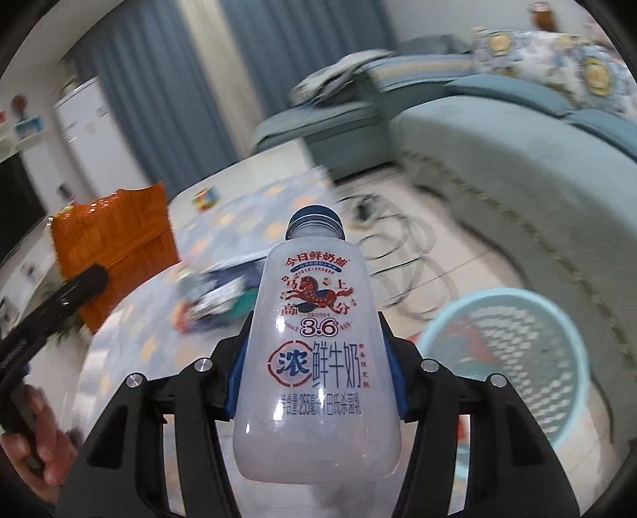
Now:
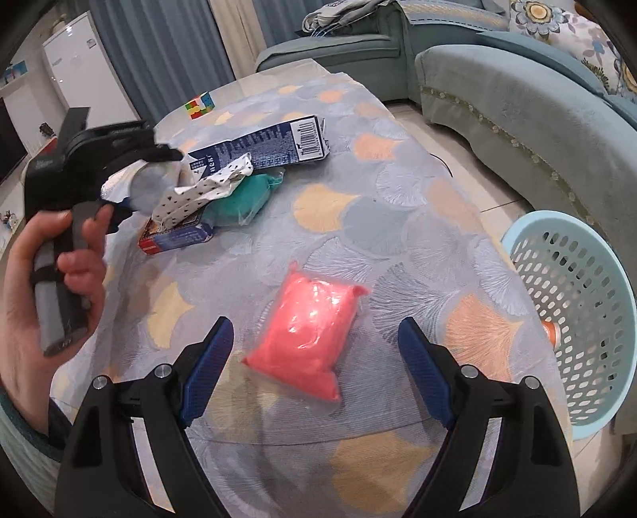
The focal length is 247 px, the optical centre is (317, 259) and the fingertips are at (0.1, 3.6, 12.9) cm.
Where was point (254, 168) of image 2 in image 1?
[248, 287]
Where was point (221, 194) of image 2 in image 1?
[225, 309]
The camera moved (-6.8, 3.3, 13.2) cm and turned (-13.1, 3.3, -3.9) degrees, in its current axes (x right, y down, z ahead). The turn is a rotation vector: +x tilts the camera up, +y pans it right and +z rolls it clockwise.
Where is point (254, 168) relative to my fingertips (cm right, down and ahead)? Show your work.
Same point in image 1: (248, 287)
Lens distortion: too large to triangulate
Depth ≈ 20.4 cm
Right of the camera ≈ -5.6 cm
Down from the camera ≈ -8.1 cm
From the fingertips = (right, down, depth) − fingertips = (-5.6, -8.1, 20.4) − (0.1, 3.6, 12.9) = (-5.7, -11.7, 7.5) cm
Between the fingers? no
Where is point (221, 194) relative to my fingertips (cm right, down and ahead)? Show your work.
Same point in image 1: (225, 309)
Lens distortion: too large to triangulate
Depth ≈ 15.9 cm
Right of the camera ≈ -6.8 cm
Down from the camera ≈ -4.6 cm
From the fingertips = (right, down, depth) − fingertips = (-6.8, -4.6, 15.9) − (0.1, 3.6, 12.9) = (-6.9, -8.2, 3.0) cm
Between the fingers? no
